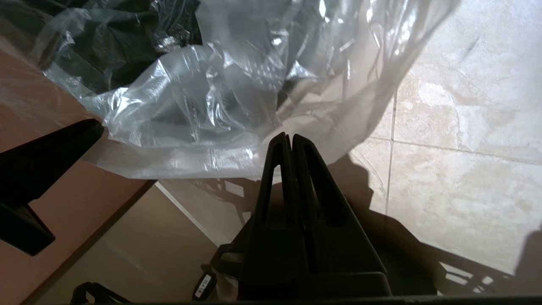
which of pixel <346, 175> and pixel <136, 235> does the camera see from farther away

pixel <136, 235>

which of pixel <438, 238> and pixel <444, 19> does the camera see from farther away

pixel <438, 238>

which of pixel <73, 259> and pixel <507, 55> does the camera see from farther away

pixel <73, 259>

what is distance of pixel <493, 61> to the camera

29.4 cm

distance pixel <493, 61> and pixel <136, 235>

126.4 cm

